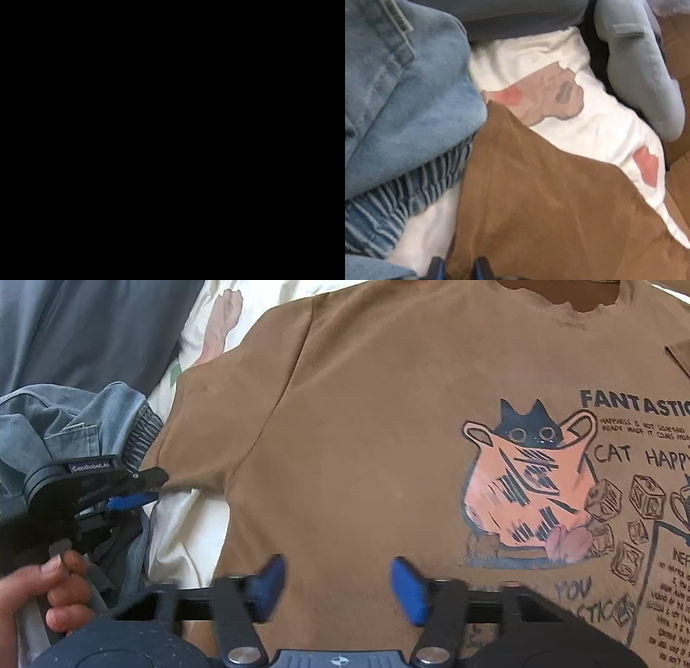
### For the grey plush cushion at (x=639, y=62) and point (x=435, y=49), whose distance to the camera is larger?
grey plush cushion at (x=639, y=62)

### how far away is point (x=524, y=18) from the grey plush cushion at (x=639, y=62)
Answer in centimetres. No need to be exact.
17

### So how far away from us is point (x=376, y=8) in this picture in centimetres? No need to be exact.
12

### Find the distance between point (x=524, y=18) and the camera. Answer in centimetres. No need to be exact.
35

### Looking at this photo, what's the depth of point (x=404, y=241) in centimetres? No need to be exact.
16

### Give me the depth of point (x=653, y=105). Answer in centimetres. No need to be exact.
42

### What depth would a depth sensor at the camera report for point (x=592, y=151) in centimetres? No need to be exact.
34

